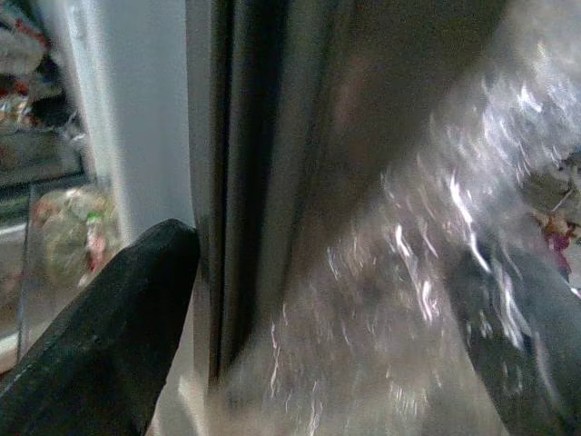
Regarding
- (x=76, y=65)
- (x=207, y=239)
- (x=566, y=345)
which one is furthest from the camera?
(x=76, y=65)

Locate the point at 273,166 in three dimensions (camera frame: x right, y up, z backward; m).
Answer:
(-0.003, 0.008, -0.069)

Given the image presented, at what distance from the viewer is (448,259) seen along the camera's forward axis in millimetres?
88

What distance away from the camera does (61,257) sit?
1.609ft

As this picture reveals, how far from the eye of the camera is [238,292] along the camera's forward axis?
0.088 m

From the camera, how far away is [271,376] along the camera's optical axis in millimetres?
89

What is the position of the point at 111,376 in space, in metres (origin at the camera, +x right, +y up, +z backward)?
(-0.029, -0.027, -0.060)

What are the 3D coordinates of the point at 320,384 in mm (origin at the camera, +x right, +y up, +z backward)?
(8, -45, -96)

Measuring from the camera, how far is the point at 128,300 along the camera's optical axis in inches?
2.53

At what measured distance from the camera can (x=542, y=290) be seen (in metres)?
0.066

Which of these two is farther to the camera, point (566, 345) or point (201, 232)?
point (201, 232)

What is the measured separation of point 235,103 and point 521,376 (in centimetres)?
7.2

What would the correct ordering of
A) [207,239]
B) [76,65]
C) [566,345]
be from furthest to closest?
[76,65]
[207,239]
[566,345]

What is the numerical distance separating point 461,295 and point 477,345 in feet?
0.035

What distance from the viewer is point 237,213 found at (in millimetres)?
73

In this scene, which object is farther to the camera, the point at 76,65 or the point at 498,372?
the point at 76,65

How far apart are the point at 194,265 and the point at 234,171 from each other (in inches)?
1.34

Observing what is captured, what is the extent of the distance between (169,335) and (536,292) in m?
0.074

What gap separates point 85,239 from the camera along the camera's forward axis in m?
0.508

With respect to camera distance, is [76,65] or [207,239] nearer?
[207,239]

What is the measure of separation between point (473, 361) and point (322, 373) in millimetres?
37

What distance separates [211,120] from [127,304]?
0.035 metres

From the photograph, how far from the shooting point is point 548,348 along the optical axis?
62 millimetres
